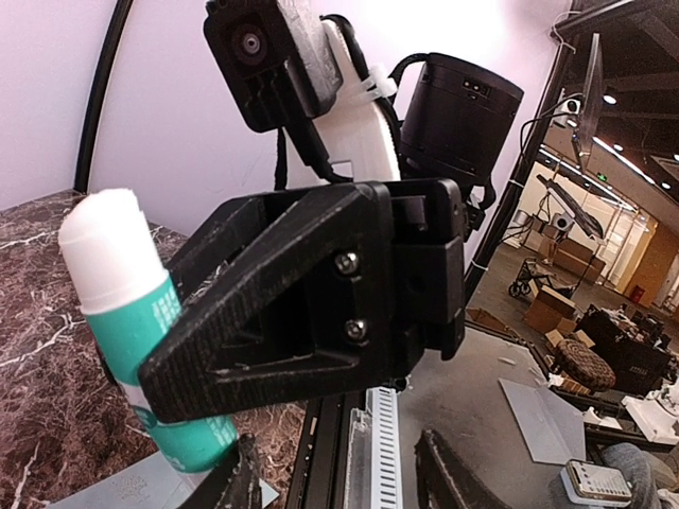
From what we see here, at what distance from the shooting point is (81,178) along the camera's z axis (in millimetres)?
803

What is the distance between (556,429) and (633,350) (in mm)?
2976

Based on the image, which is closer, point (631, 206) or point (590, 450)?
point (590, 450)

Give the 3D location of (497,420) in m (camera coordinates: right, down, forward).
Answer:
(0.277, 0.274, 0.522)

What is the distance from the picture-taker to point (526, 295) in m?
3.839

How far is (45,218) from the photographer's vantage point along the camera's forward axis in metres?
0.582

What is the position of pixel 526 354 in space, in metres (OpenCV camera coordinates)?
(0.487, 0.245, 0.794)

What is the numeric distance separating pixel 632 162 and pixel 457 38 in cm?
457.0

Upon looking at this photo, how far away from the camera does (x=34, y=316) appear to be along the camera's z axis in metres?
0.368

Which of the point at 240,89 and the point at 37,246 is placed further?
the point at 37,246

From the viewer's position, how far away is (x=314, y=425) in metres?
0.415

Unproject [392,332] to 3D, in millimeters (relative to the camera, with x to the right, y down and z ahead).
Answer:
(20, 25, 117)

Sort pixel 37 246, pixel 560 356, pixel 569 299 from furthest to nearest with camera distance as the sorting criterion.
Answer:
pixel 569 299 > pixel 560 356 > pixel 37 246

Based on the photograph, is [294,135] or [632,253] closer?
[294,135]

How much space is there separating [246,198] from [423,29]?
27.90 inches

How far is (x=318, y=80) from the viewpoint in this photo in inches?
4.31

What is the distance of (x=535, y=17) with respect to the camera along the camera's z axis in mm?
587

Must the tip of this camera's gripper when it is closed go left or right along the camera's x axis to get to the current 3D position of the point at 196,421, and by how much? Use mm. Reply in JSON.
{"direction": "left", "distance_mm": 35}

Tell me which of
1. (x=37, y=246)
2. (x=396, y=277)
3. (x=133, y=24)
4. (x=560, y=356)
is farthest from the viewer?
(x=560, y=356)

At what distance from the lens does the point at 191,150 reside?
0.777 m

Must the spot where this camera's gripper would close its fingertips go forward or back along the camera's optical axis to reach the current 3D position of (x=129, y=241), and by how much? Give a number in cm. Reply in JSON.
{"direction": "back", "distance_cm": 2.4}

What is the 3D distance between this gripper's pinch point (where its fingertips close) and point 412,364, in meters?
0.044

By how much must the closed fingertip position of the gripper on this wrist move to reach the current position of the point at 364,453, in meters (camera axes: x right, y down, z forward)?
(0.038, 0.181, 0.298)

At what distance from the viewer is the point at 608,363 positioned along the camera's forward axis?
2.462 m

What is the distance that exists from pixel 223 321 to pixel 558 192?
0.794 m

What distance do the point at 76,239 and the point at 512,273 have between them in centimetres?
525.2

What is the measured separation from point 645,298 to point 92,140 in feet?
17.244
